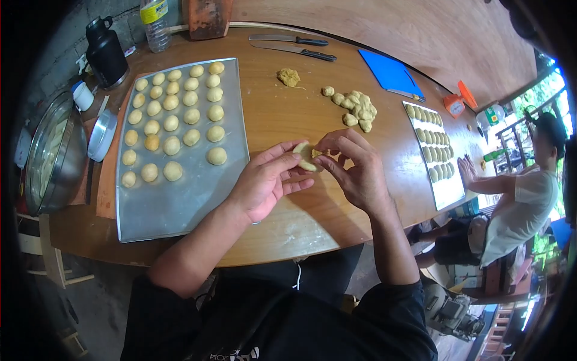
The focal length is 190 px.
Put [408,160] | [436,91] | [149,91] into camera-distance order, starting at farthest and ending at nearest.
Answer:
[436,91]
[408,160]
[149,91]

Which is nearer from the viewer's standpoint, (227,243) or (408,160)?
(227,243)

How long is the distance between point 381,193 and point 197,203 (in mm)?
320

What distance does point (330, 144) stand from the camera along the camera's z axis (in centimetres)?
25.6

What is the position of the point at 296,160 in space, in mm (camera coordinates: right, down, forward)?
(-1, -32, 282)

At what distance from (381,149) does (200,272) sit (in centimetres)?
55.9

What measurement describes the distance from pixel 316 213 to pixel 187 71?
0.501 metres

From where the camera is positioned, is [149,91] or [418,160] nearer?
[149,91]

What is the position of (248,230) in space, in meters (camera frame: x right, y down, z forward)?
(-0.097, 0.098, 0.355)

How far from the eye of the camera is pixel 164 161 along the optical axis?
1.041ft

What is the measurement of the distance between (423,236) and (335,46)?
57.65 inches

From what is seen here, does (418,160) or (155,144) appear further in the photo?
(418,160)

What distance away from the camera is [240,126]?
378mm

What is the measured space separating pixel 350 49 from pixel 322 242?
76.5 cm

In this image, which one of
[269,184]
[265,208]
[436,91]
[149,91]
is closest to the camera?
[269,184]

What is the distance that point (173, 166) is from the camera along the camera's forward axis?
293 mm

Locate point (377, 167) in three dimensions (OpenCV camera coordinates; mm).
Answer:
(114, -20, 243)

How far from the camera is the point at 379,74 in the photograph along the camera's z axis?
24.93 inches

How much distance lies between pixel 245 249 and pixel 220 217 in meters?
0.132

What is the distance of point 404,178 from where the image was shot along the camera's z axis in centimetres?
52.3

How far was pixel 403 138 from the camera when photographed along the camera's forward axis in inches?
22.55

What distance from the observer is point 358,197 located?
0.849 ft

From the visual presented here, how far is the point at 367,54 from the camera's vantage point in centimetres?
65.9
